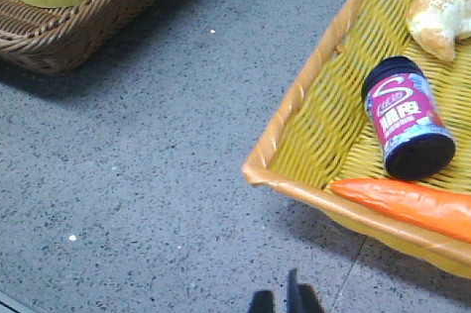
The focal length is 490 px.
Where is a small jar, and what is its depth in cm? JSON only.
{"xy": [418, 145], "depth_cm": 31.6}
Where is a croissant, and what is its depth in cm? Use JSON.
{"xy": [460, 1], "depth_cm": 40.5}
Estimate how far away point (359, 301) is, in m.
0.30
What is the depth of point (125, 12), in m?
0.44
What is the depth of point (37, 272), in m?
0.32
